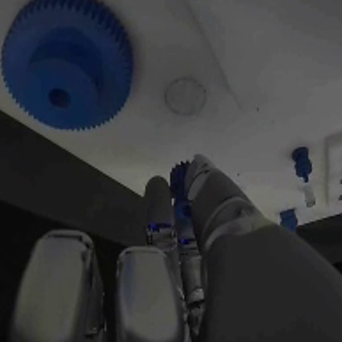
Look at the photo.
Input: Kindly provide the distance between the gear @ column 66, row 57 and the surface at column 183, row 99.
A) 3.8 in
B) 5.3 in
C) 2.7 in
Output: C
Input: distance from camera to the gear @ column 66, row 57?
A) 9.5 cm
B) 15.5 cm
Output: A
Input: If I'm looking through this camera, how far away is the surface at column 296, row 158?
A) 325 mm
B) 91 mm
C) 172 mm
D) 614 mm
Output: C
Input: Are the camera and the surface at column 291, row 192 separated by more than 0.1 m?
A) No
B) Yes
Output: B
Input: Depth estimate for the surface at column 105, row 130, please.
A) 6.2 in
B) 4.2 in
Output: A
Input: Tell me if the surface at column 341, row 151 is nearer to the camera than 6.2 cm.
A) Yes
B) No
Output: B
